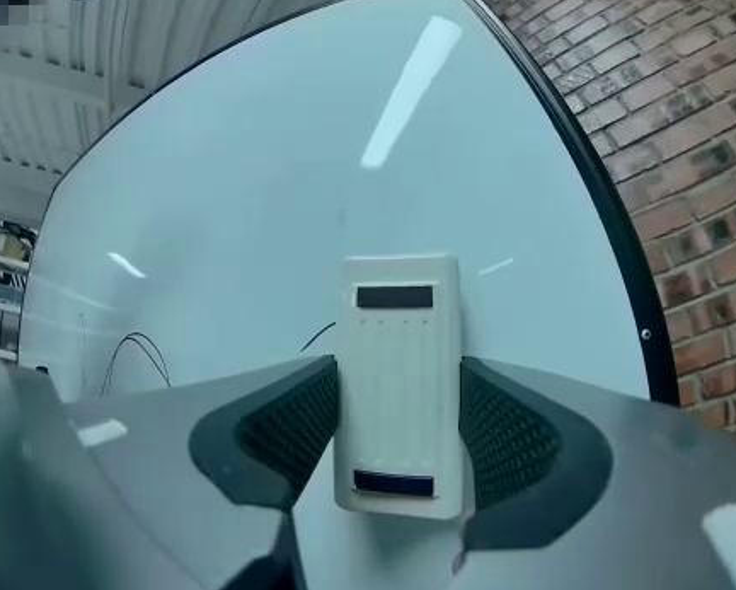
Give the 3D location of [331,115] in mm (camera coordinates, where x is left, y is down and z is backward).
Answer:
(33, -137, -169)

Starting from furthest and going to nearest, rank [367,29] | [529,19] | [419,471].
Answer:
1. [529,19]
2. [367,29]
3. [419,471]

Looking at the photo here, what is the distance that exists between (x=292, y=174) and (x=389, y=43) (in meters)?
0.165

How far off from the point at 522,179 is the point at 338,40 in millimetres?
249

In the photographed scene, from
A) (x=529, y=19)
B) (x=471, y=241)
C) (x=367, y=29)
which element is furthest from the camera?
(x=529, y=19)

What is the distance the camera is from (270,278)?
0.165 metres

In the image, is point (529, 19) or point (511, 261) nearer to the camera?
point (511, 261)

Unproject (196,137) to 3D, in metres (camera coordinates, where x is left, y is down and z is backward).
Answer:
(0.193, -0.158, -0.223)

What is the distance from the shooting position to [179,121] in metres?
0.248

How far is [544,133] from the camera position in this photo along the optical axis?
0.122 metres

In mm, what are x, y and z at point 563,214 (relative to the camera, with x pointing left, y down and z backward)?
(-113, -43, -118)

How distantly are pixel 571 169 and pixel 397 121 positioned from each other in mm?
123

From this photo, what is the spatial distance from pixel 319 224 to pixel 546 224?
13.9cm

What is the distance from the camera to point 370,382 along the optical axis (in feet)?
0.342

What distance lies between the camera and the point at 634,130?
0.289 meters

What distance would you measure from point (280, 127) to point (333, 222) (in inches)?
4.33

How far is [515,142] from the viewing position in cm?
12.6

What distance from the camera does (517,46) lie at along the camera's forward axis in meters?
0.133

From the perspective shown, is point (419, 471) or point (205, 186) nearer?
point (419, 471)

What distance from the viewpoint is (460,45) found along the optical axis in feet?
0.478

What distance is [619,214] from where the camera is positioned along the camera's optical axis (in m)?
0.109

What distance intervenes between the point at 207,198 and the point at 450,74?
0.736 ft

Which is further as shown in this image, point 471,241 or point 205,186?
point 205,186
